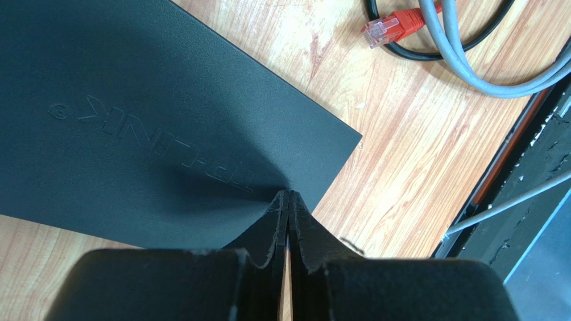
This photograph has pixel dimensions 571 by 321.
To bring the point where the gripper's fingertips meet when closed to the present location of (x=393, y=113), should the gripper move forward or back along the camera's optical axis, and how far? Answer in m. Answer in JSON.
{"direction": "forward", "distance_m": 0.043}

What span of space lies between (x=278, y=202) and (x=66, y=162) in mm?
82

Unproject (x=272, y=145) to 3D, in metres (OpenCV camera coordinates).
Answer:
(-0.008, -0.009, 0.139)

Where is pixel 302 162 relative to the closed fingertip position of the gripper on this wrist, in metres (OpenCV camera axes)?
(0.008, -0.019, 0.001)

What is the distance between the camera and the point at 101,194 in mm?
117

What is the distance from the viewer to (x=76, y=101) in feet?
0.33

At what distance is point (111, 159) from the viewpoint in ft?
0.37

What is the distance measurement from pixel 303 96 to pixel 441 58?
0.11 metres

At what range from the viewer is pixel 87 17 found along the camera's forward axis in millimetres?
94

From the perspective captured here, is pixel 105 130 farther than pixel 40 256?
No

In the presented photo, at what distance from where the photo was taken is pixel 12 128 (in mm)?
97

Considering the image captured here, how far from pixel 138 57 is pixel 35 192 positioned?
0.207ft

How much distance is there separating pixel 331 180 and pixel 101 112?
112 mm

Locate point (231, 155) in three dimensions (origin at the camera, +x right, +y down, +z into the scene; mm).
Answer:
(-26, -4, 133)

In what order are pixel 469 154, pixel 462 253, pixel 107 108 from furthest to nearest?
pixel 462 253, pixel 469 154, pixel 107 108

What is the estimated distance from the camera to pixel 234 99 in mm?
124

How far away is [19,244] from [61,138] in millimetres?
73

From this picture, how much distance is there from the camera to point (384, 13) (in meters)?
0.16

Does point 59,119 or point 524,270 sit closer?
point 59,119

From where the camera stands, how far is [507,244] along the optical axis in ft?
1.05

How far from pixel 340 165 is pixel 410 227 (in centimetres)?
13.0

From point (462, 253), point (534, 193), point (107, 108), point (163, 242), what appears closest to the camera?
point (107, 108)

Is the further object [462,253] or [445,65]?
[462,253]

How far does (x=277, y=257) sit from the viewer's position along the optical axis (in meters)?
0.07

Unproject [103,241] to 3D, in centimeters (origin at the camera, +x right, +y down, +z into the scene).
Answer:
(-9.8, 4.1, 15.0)

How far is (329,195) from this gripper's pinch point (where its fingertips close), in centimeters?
5.7

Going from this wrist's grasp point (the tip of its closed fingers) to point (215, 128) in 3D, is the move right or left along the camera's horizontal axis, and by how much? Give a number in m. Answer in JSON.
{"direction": "left", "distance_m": 0.031}
